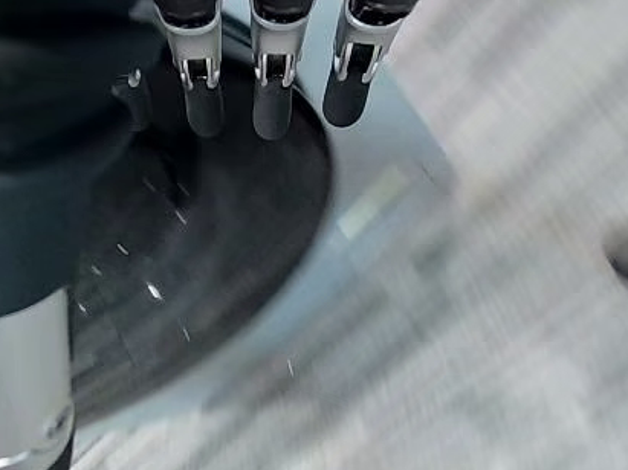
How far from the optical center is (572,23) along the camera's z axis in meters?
0.642

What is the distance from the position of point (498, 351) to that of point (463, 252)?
12.5 centimetres

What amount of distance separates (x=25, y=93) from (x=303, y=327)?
70.3 centimetres

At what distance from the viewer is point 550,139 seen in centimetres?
63.3

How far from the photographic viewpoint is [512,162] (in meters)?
0.646

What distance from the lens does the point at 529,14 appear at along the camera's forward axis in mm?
663

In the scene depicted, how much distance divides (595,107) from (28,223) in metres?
0.678

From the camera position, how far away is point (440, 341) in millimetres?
652

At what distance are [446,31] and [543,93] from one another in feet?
0.507

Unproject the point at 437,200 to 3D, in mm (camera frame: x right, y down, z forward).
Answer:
(154, -44, 661)

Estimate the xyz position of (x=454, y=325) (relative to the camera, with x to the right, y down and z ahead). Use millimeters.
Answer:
(172, 114, 647)

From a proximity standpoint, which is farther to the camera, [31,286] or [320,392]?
[320,392]

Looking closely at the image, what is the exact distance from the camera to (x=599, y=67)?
0.623m

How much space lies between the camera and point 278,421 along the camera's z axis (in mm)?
729

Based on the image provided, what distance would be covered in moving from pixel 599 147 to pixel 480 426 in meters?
0.348

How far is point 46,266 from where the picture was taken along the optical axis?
0.200 feet

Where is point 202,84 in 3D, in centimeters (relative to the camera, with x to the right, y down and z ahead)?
(-3.6, -4.8, 15.2)

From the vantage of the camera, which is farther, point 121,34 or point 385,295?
point 385,295

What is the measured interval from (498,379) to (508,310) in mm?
82

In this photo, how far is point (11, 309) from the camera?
2.34 inches

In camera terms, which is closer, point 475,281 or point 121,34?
point 121,34
